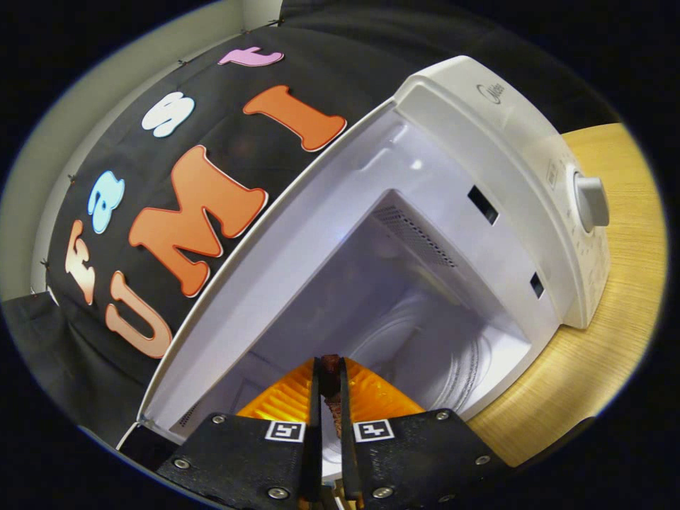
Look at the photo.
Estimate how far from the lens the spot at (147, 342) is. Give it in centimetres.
Roughly 46.8 cm from the viewpoint.

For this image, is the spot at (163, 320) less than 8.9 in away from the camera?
no

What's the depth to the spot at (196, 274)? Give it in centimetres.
Estimated at 49.4 cm.

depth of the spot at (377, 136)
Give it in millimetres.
75 mm or so.

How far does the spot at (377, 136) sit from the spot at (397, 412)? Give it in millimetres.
126 mm

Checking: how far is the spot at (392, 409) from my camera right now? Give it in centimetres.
7.3 cm from the camera.

